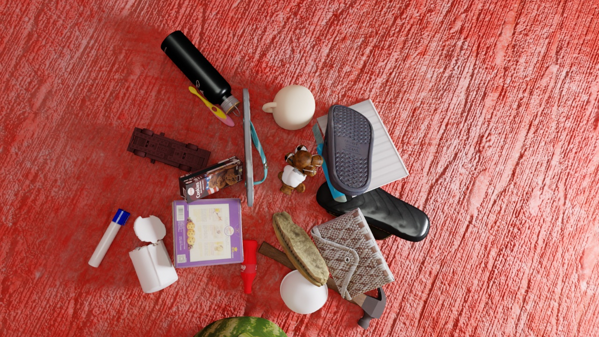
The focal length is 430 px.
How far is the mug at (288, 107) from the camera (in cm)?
97.6
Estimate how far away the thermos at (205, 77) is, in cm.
97.7
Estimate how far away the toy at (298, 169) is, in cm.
99.1
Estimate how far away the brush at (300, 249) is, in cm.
96.3
